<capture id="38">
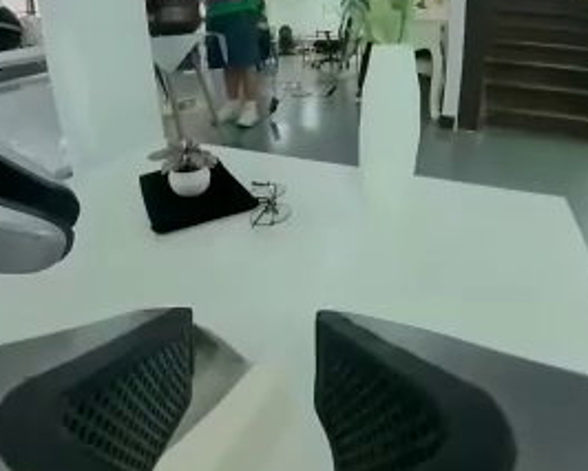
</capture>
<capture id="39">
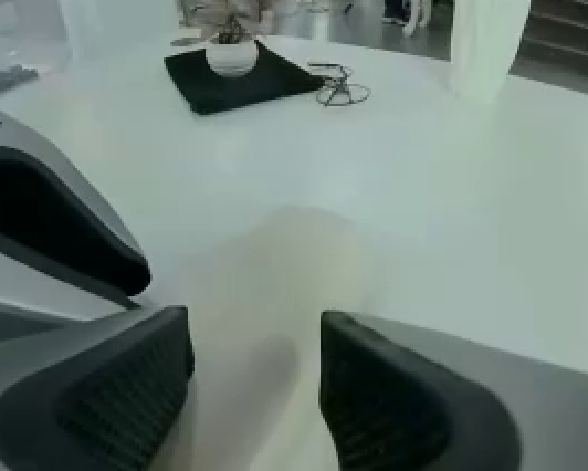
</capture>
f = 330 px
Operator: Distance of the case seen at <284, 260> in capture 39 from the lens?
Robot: Depth: 18.5cm.
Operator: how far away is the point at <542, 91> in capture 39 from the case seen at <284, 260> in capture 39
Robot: 39.8cm
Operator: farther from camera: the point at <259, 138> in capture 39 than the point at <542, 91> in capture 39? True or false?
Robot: False
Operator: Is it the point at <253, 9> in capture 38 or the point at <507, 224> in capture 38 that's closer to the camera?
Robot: I'd say the point at <507, 224> in capture 38.
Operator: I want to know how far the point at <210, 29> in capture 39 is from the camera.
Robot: Around 31.1cm.
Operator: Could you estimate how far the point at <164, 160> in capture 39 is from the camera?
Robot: Roughly 24.9cm.
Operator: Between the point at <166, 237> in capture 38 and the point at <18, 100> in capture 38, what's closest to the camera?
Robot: The point at <166, 237> in capture 38, it seems.
